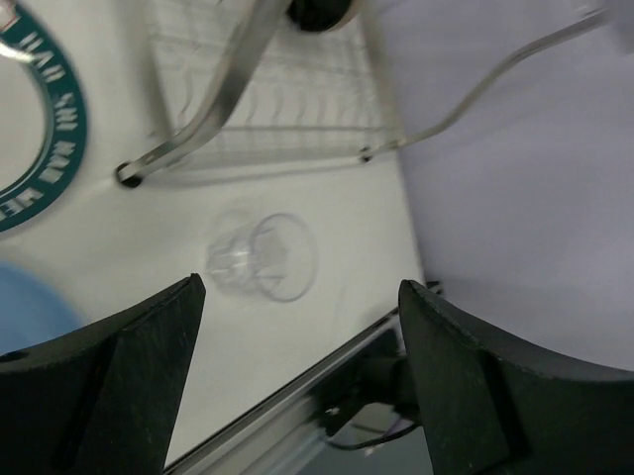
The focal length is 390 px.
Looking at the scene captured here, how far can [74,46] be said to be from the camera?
1.081 feet

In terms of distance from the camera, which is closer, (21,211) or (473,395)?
(473,395)

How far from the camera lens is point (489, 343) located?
8.4 cm

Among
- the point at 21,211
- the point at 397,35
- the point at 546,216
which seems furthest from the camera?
the point at 397,35

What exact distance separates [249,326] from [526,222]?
48.4 cm

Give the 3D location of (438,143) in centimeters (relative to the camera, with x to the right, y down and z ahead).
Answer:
(22.2, -17.4, 69.8)

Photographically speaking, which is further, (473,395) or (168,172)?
(168,172)

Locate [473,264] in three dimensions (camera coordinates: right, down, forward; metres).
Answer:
(0.290, 0.045, 0.711)

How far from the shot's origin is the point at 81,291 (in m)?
0.315

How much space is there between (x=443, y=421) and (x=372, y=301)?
1.692 ft

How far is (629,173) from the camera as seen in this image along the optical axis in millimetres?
534

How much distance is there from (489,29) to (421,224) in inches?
13.56

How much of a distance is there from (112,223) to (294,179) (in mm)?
237

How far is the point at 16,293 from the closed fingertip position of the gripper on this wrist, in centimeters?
24.2

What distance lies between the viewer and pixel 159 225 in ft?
1.213

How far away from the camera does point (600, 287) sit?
0.589m

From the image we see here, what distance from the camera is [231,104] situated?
24.6 centimetres

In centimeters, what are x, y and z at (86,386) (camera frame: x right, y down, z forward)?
(-4.5, 2.9, 7.5)

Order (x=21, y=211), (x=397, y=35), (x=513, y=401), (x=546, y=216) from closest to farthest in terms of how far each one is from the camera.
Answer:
1. (x=513, y=401)
2. (x=21, y=211)
3. (x=546, y=216)
4. (x=397, y=35)

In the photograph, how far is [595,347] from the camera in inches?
24.17

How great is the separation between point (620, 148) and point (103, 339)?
0.668 metres

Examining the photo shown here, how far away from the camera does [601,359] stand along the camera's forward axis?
0.612m

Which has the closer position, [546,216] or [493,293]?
[546,216]

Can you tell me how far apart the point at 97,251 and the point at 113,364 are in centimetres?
28.1

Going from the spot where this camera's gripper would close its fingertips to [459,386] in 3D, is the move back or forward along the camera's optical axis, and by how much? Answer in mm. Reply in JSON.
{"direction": "back", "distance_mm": 62}

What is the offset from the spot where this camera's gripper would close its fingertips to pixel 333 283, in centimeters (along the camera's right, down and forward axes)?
(3.1, 4.3, 39.5)

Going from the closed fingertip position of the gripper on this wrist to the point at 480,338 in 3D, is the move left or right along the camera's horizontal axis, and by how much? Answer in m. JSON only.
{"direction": "right", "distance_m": 0.043}
